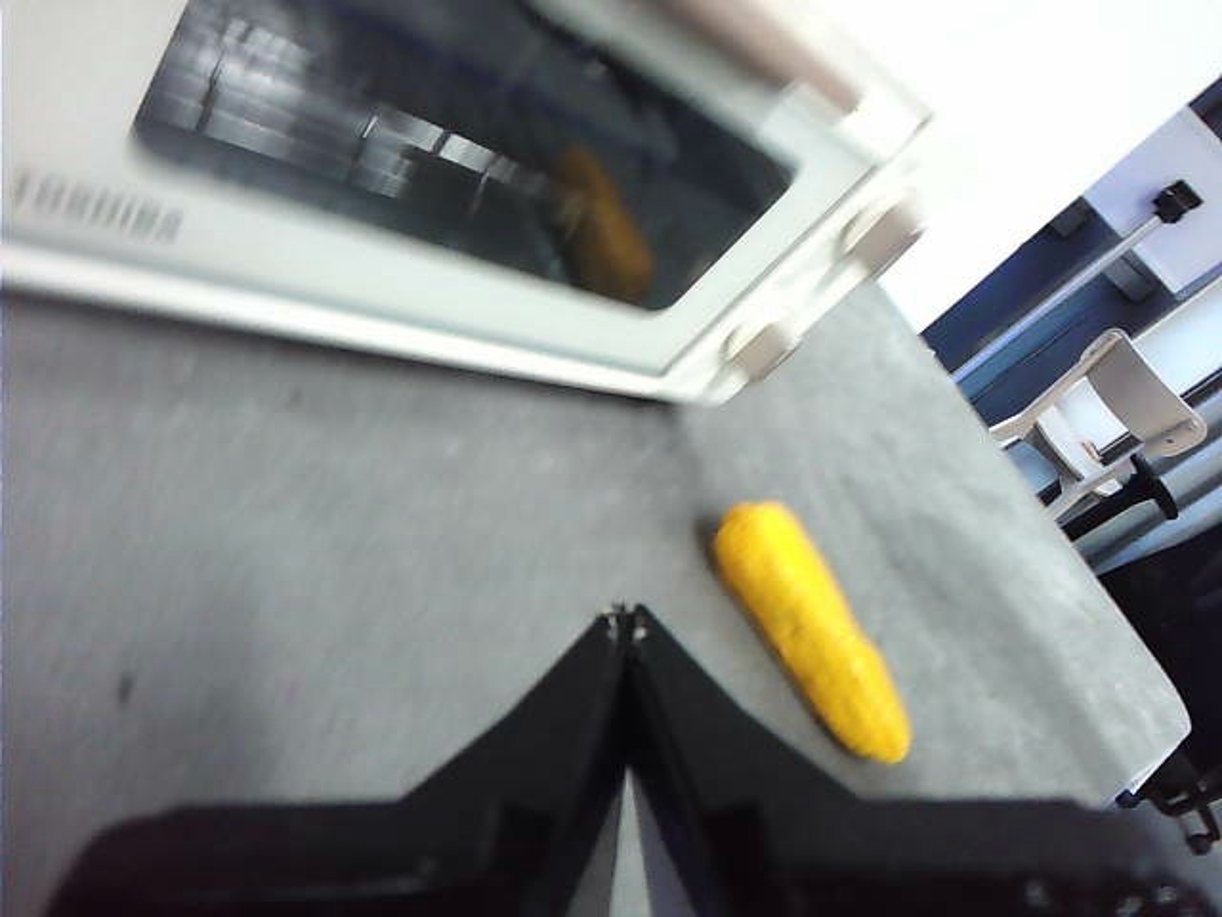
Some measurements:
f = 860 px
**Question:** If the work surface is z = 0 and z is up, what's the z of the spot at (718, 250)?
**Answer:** It's 113 millimeters up.

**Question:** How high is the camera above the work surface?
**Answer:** It's 222 millimeters up.

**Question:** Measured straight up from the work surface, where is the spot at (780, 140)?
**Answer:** Its height is 163 millimeters.

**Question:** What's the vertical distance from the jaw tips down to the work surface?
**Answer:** I'd estimate 142 millimeters.

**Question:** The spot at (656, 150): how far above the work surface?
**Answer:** Its height is 138 millimeters.

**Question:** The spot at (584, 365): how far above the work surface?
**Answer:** Its height is 34 millimeters.

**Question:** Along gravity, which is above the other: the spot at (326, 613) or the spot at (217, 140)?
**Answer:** The spot at (217, 140) is higher.

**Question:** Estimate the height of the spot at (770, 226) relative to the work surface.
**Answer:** Its height is 132 millimeters.

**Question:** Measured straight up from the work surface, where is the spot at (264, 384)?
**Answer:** Its height is 0 millimeters.

